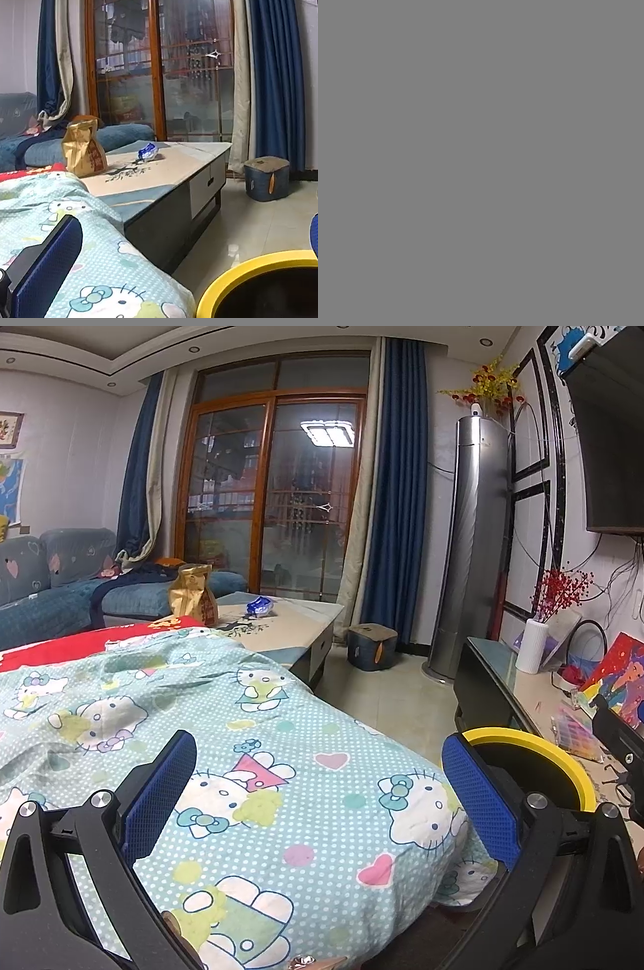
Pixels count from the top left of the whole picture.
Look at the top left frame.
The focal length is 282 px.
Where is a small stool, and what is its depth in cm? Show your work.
Position in the image: (267, 177)
Edges: (244, 180), (289, 177)
Size in pixels = √((289 - 244)² + (180 - 177)²) = 45 px
True size ≈ 31.4 cm
Depth = focal length · true size / size in pixels = 282 · 31.4 / 45 = 196.8 cm
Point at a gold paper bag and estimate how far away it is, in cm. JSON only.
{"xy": [83, 148], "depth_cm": 118.3}
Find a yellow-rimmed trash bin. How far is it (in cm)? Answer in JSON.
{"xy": [209, 301], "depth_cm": 31.8}
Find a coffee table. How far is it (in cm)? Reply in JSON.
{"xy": [174, 167], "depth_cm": 131.4}
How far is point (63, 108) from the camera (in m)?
2.670
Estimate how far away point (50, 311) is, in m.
0.216
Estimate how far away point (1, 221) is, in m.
0.403
